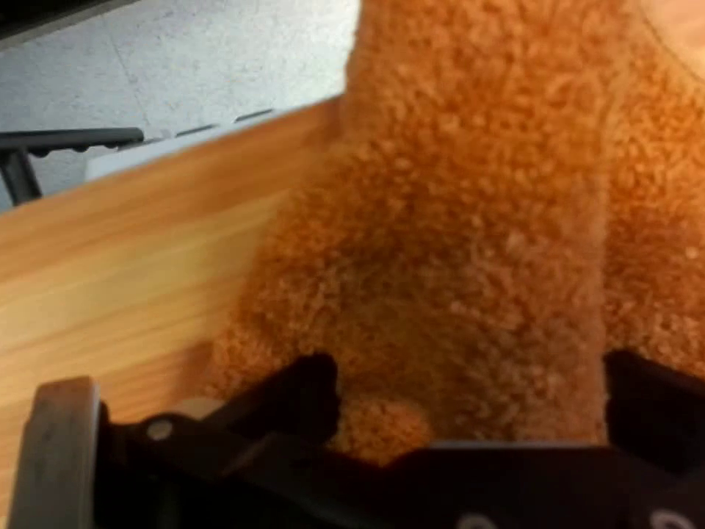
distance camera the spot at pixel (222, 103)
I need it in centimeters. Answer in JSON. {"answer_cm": 69.3}
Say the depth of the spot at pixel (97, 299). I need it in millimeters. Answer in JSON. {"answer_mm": 138}
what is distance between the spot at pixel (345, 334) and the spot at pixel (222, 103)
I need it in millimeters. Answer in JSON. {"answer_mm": 634}
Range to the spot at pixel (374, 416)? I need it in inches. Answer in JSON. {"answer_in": 4.8}
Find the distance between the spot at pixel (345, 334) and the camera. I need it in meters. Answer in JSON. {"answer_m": 0.124}
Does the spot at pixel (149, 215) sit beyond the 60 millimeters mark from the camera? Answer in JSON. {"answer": true}
